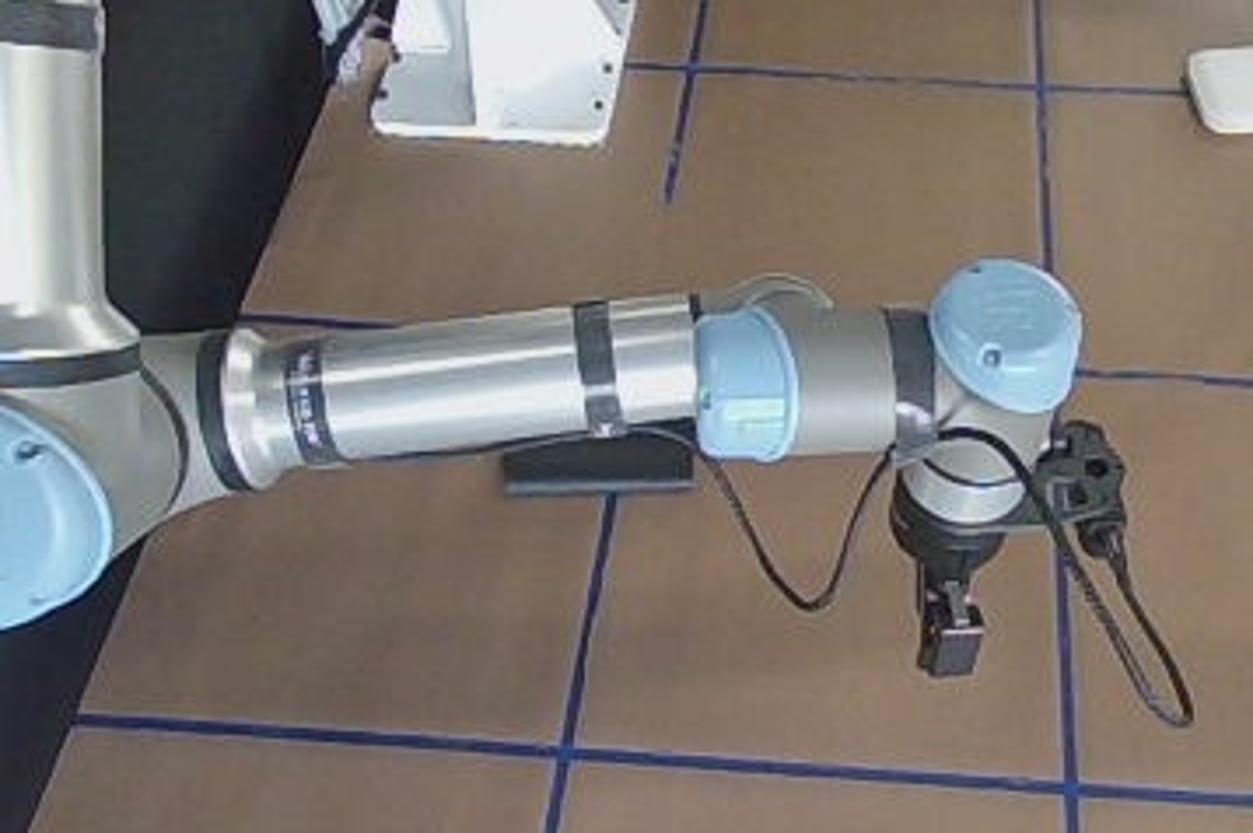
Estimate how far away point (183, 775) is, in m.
1.015
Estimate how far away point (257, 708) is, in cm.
104.4
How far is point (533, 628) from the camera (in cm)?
108.4
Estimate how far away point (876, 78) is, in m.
1.475
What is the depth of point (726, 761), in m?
1.019
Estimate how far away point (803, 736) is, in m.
1.029
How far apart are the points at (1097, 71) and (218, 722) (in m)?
1.113
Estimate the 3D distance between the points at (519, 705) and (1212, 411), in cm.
67.8
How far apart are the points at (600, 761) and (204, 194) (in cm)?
79.5
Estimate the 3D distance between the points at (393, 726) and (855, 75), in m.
0.859
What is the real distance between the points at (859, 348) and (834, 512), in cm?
52.8
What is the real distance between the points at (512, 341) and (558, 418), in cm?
5.2
